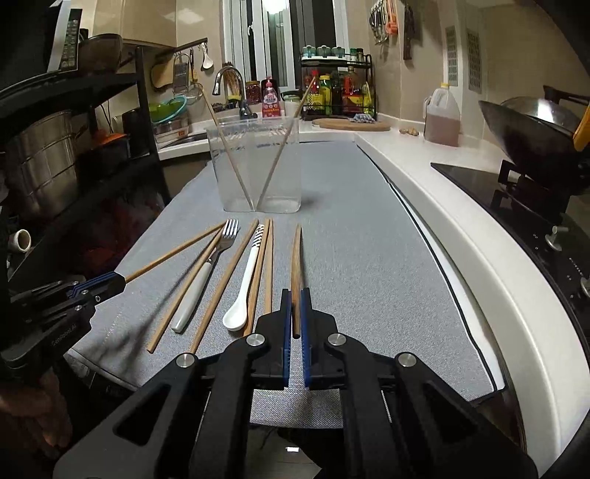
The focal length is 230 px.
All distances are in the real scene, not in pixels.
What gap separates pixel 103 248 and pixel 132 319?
643 millimetres

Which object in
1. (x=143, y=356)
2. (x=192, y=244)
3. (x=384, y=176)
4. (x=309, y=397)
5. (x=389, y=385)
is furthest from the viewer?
(x=384, y=176)

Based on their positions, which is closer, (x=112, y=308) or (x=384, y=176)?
(x=112, y=308)

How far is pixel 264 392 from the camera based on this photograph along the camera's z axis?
0.488 ft

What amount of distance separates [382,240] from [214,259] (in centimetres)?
22.6

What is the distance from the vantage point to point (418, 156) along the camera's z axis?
0.476 meters

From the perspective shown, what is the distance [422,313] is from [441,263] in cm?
8.7

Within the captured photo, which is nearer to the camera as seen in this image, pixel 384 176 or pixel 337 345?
pixel 337 345

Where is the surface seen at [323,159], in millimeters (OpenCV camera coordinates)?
(80, -229, 601)

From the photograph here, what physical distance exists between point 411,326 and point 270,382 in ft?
0.571

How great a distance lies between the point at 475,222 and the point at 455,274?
76mm

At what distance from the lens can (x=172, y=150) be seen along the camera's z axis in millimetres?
792

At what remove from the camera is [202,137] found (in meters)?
1.136

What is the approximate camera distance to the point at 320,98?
3.342ft

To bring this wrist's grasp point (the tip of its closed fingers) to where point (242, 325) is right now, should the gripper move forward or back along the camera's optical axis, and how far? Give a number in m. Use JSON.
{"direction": "forward", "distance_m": 0.060}

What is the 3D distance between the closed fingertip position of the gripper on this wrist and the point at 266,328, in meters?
0.041

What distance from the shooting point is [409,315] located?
0.197m

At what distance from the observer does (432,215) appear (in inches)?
10.93

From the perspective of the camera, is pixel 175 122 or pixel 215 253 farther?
pixel 175 122

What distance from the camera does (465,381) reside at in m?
0.125

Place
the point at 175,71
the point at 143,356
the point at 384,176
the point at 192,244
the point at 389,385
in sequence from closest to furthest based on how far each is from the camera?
the point at 389,385
the point at 143,356
the point at 192,244
the point at 384,176
the point at 175,71

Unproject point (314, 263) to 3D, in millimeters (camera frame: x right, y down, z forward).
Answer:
(24, 26, 271)

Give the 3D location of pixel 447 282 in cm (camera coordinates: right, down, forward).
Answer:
(18.2, 4.9, 22.1)

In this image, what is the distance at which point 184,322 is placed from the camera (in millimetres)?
199

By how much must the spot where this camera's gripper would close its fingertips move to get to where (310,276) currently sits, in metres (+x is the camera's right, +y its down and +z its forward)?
(0.017, 0.003, 0.124)

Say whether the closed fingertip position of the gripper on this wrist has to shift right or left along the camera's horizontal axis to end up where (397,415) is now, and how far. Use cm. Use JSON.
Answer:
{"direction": "right", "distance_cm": 3.3}

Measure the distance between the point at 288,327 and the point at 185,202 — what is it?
0.443m
